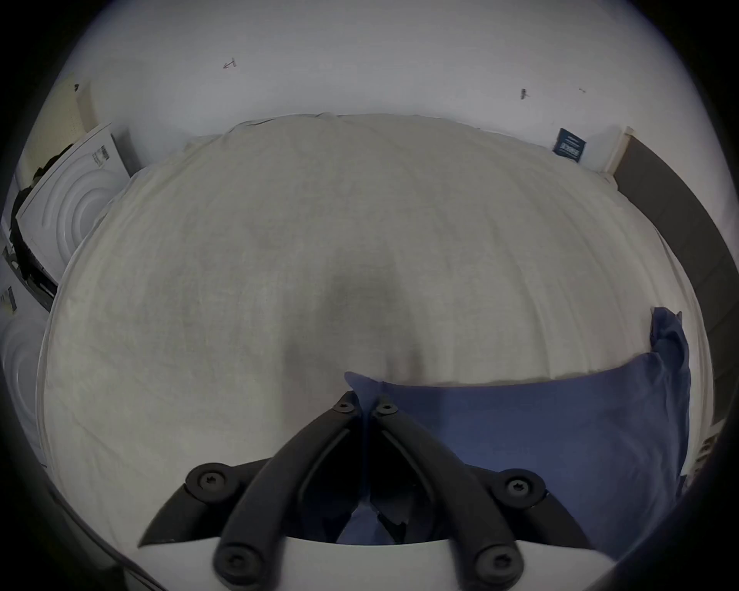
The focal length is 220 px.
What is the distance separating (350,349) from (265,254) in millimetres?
112

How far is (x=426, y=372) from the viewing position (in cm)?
12.6

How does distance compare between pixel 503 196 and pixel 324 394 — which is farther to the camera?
pixel 503 196

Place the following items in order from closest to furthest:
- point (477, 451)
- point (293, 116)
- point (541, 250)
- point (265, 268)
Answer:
point (477, 451) < point (265, 268) < point (541, 250) < point (293, 116)

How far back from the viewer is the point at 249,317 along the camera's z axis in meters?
0.143

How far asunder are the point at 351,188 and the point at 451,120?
64.2cm

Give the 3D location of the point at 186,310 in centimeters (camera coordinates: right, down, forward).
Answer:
(-15.7, 1.2, 14.5)

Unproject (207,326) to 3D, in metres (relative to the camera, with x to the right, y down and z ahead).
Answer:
(-0.125, 0.023, 0.138)

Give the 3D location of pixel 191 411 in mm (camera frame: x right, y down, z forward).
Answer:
(-124, 80, 105)

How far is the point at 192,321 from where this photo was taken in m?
0.140

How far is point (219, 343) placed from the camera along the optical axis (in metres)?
0.132

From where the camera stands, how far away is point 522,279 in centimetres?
16.5

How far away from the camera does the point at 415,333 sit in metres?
0.139

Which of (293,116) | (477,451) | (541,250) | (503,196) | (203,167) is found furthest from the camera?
(293,116)

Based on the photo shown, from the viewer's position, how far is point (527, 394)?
0.390 feet

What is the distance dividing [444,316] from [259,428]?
14.1 centimetres

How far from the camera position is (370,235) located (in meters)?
0.186

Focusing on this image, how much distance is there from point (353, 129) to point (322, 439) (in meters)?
0.507

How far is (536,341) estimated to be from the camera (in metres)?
0.136

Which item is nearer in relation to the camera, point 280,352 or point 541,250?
point 280,352

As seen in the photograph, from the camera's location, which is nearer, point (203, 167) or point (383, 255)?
point (383, 255)

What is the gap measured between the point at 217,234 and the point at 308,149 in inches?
8.77

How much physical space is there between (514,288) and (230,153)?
0.539 m
